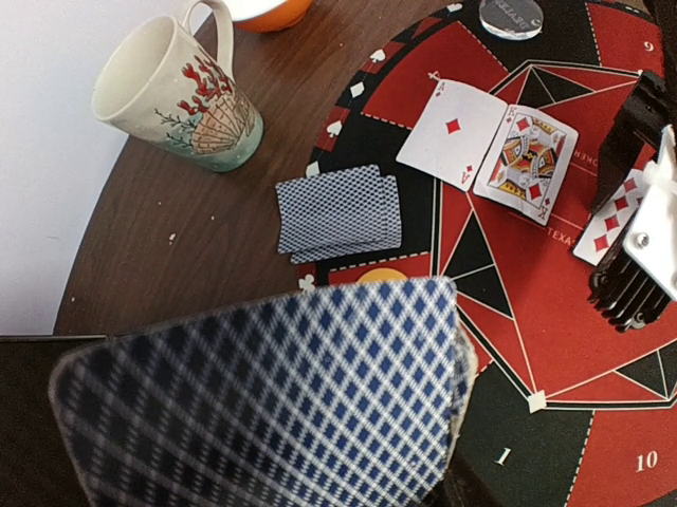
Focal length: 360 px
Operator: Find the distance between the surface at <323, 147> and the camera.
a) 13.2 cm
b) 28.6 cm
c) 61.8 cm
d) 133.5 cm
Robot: b)
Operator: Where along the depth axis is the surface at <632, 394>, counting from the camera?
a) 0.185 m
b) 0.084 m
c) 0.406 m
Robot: a)
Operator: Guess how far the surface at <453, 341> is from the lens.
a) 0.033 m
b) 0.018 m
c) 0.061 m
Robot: c)
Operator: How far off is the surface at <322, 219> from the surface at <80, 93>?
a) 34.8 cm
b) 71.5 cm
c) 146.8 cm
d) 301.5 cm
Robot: a)
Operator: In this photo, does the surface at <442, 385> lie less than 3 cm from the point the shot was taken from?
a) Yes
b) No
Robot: b)
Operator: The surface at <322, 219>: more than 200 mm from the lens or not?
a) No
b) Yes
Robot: b)
